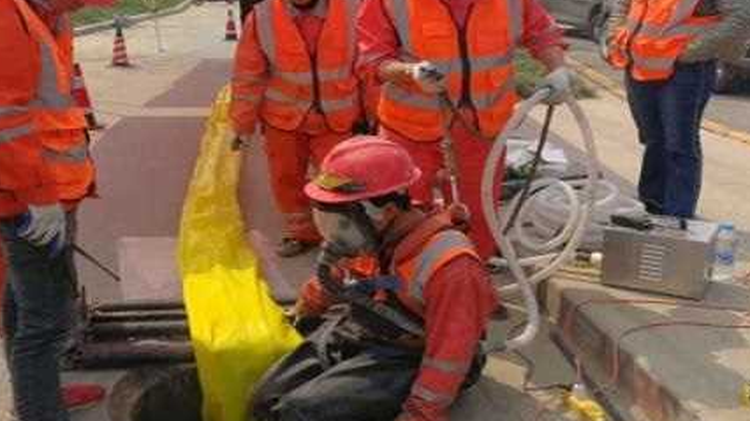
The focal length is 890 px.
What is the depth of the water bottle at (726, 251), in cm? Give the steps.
Edge pixels: (729, 223), (723, 281)
True span ~ 26.9 cm
Span in the image = sqrt((729 - 723)**2 + (281 - 223)**2) = 58 px
Depth = focal length * true span / span in the image = 890 * 26.9 / 58 = 412.8 cm
